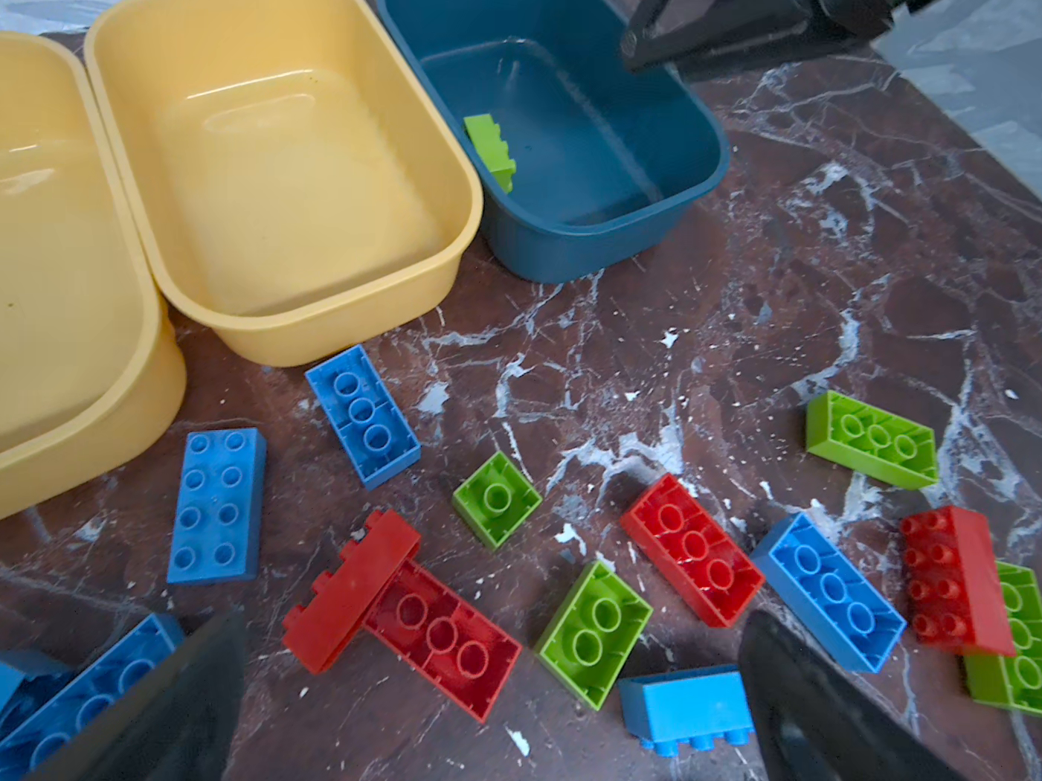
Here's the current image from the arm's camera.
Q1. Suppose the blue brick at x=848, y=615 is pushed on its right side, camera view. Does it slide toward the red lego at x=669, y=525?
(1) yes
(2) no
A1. 1

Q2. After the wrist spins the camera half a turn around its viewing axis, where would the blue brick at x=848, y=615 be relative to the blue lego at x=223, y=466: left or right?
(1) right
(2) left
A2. 2

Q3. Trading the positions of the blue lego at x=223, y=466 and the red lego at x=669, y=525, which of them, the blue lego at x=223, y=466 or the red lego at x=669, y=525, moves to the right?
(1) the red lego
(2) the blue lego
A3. 2

